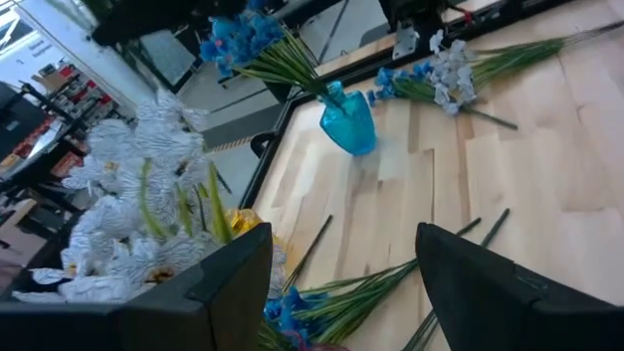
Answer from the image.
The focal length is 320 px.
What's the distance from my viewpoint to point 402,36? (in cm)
72.6 cm

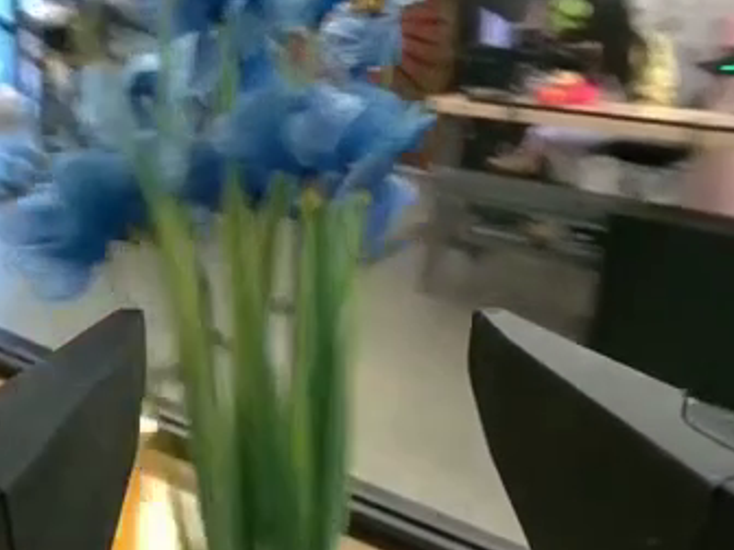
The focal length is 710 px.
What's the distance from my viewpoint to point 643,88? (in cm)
319.6 cm

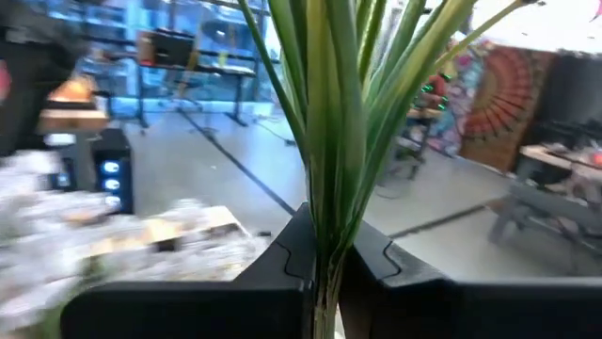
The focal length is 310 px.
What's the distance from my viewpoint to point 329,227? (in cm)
8.5 cm

